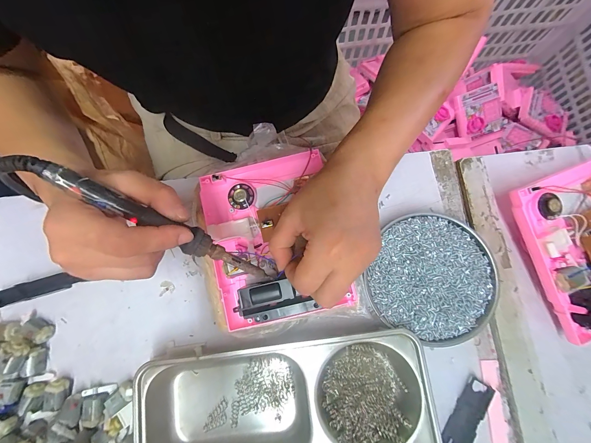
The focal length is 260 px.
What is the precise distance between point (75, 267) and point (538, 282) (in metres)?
0.428

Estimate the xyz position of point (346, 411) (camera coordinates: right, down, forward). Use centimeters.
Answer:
(4.9, 18.3, 25.3)

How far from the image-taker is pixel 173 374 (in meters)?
0.282

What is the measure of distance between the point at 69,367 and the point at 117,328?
0.065m

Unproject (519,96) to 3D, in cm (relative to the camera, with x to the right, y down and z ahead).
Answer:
(71.9, -40.1, 84.3)

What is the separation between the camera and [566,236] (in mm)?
269

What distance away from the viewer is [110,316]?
304 mm

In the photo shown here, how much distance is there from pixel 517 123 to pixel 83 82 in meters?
1.143

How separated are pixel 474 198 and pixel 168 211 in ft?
1.072

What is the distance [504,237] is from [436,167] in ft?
0.361

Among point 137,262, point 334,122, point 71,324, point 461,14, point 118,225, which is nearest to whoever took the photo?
point 118,225

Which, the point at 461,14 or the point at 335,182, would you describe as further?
the point at 461,14

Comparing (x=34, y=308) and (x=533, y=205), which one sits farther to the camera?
(x=34, y=308)

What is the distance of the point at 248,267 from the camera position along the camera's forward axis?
0.748ft

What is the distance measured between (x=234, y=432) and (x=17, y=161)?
30.5 centimetres

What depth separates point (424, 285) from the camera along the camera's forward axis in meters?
0.282

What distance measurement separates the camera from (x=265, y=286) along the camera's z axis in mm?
237

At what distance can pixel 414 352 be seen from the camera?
254 mm

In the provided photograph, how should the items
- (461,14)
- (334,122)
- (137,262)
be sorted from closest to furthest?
(137,262)
(461,14)
(334,122)

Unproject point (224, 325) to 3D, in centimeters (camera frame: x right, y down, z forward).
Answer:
(-7.2, 10.4, 26.4)

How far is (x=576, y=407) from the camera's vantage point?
0.871 ft

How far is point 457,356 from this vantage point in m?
0.284

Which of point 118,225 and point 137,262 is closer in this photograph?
point 118,225
